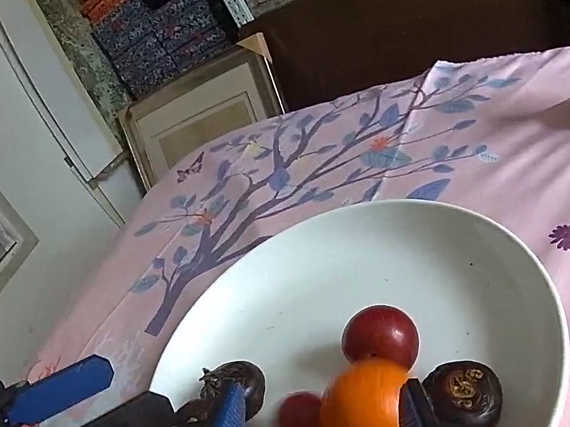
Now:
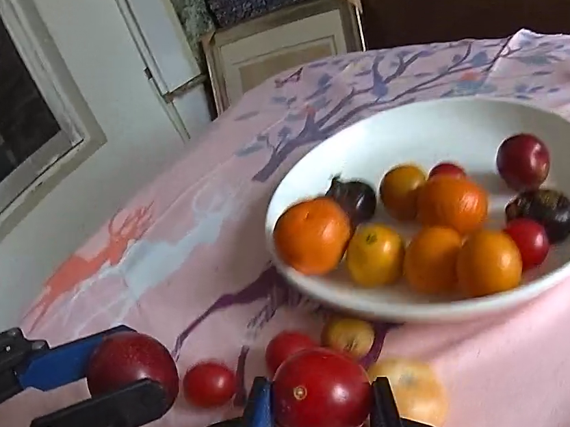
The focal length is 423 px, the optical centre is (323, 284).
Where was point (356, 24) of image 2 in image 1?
[267, 76]
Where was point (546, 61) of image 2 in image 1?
[469, 105]
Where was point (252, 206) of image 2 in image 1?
[145, 373]
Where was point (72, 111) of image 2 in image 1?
[0, 215]
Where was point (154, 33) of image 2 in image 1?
[69, 118]
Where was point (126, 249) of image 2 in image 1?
hidden
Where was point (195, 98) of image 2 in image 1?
[121, 177]
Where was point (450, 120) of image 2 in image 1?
[348, 238]
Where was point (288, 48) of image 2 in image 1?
[203, 113]
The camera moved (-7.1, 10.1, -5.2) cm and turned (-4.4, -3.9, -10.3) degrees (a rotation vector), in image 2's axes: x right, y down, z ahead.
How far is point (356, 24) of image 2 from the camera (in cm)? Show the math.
Match in image 1: (267, 76)
Lens distortion: too large to triangulate
Depth ≈ 113.1 cm
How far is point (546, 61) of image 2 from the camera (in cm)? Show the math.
Match in image 1: (469, 105)
Lens distortion: too large to triangulate
Depth ≈ 45.5 cm
